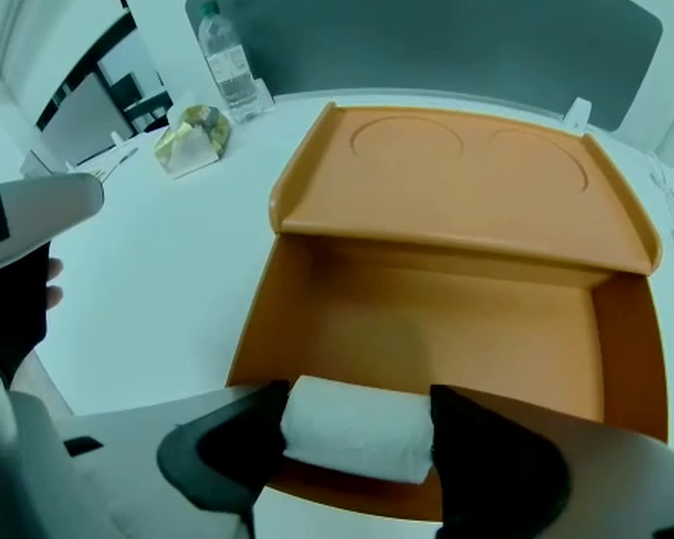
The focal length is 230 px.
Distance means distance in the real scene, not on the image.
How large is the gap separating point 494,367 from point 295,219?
6.30 inches

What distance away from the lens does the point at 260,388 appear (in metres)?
0.08

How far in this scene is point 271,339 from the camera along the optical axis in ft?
0.47

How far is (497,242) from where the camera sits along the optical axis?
108mm

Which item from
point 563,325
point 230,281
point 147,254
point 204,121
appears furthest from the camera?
point 204,121

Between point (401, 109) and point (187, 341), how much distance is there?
284mm

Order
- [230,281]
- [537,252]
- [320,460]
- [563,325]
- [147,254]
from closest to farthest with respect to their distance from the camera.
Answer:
[320,460]
[537,252]
[563,325]
[230,281]
[147,254]

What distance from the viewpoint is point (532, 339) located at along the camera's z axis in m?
0.13

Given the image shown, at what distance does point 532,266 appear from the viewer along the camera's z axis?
0.428ft

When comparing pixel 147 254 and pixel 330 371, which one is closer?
pixel 330 371

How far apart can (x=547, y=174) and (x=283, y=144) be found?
330 millimetres

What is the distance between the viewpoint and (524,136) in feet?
0.48

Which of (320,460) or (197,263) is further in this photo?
(197,263)

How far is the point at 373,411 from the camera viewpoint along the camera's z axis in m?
0.08

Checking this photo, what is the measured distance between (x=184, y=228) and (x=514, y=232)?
0.34 metres

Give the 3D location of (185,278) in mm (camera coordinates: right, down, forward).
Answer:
(-160, 9, 225)

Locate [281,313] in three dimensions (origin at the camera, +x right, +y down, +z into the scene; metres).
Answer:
(-0.037, 0.030, 0.153)

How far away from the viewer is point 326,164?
0.511ft

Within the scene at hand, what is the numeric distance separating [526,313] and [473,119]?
0.17m

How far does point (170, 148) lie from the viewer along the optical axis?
0.30m

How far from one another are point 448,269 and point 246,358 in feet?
0.48

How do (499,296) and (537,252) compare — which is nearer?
(537,252)

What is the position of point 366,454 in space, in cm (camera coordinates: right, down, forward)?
(1.0, 7.1, 7.4)
